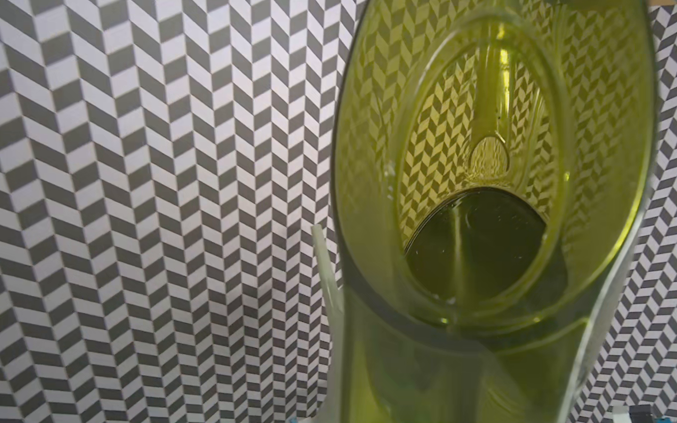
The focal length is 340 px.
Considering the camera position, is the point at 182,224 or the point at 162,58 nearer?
the point at 162,58

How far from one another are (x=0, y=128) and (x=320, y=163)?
1.117 ft

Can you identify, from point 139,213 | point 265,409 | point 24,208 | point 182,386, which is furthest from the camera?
point 265,409

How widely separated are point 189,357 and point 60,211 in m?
0.269

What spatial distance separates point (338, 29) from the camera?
48.7 cm

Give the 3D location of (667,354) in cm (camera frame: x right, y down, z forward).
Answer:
(67.4, 27.1, 57.4)

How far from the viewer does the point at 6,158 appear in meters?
0.382

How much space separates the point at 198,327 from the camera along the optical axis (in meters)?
0.547

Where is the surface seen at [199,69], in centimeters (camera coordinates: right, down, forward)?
(-15.5, -15.0, 43.2)

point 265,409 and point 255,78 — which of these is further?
point 265,409

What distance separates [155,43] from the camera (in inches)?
15.96

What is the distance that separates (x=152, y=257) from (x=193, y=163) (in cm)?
13.5

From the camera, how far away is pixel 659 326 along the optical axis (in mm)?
577

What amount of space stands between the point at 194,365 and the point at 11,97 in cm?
39.3

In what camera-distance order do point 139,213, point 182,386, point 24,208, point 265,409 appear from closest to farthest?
point 24,208 < point 139,213 < point 182,386 < point 265,409

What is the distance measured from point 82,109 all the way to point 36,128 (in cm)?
4.2

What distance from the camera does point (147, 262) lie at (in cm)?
48.4

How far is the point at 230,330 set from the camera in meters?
0.574

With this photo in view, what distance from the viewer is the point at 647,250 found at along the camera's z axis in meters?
0.573

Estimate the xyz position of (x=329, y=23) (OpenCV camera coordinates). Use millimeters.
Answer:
(-6, -229, 479)

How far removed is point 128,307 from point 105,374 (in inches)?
4.14

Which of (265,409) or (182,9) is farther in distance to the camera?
(265,409)

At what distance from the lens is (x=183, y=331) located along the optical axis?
54.0 cm
